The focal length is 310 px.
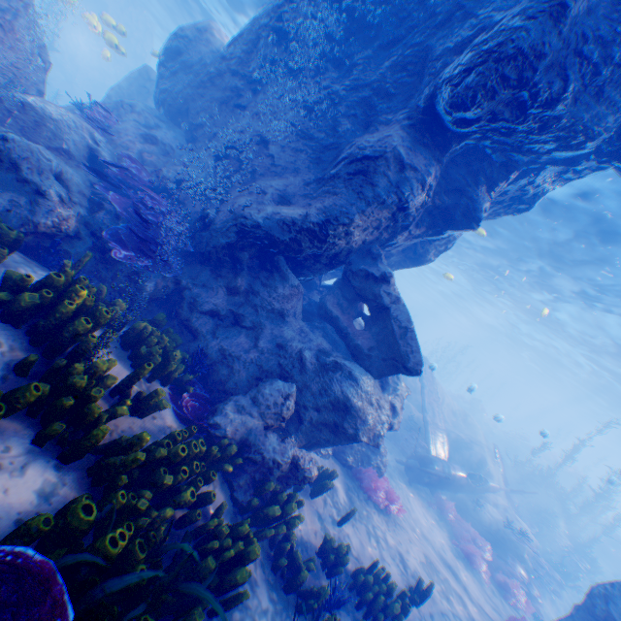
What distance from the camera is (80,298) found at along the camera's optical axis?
12.5ft

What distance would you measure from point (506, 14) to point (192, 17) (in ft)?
97.4

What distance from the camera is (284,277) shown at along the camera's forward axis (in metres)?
7.67

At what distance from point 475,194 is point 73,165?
945cm

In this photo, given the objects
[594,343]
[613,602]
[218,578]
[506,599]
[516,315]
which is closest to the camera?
[218,578]

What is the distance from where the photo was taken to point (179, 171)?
881cm

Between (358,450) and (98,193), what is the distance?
390 inches

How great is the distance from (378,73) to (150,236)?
21.5ft

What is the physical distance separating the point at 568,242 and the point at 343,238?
572 inches

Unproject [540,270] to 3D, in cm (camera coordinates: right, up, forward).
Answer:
(1458, 255, 1964)

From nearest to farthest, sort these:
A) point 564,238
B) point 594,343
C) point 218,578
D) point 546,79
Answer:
point 218,578 < point 546,79 < point 564,238 < point 594,343

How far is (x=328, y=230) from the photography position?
6.64 m

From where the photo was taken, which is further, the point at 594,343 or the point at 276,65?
the point at 594,343

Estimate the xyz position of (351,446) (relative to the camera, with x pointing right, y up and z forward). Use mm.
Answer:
(1280, -4233, 9641)

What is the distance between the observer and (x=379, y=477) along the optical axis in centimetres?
941

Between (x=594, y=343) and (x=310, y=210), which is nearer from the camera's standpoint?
(x=310, y=210)

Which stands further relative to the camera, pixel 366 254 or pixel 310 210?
pixel 366 254

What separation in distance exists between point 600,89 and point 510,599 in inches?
629

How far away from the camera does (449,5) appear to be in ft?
21.3

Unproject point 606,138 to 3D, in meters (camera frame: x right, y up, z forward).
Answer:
(5.91, 3.44, 6.20)

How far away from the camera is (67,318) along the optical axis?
12.0 ft

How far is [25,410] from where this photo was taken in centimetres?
318

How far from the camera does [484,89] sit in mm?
5195
